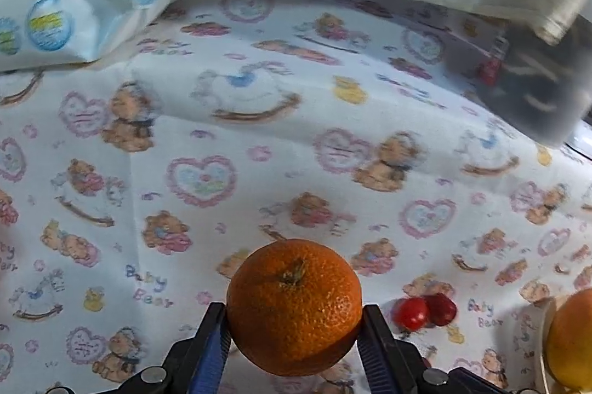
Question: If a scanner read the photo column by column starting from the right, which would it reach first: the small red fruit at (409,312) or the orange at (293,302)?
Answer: the small red fruit

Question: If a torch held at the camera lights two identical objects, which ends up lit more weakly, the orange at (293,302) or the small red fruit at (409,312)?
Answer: the small red fruit

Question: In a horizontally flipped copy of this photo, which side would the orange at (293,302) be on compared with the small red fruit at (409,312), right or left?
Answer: right

